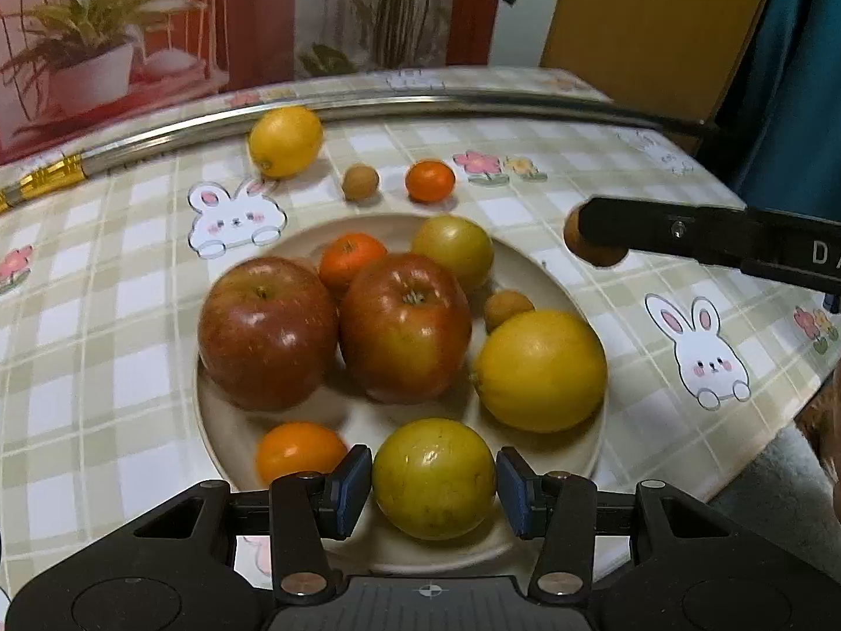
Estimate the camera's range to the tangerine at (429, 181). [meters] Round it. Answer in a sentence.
The tangerine at (429, 181) lies at roughly 0.29m from the camera.
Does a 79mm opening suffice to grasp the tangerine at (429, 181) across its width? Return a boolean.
True
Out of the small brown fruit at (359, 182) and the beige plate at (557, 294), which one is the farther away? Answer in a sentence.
Given the small brown fruit at (359, 182) and the beige plate at (557, 294), the farther one from the lens is the small brown fruit.
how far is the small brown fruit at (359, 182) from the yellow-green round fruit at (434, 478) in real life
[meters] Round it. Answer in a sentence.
A straight line from the yellow-green round fruit at (434, 478) to the small brown fruit at (359, 182) would be 0.23m long.
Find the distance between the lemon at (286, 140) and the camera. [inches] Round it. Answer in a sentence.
Along the camera's viewing axis, the lemon at (286, 140) is 11in out.
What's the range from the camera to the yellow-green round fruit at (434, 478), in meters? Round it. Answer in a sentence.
From where the picture was taken, the yellow-green round fruit at (434, 478) is about 0.13m away.
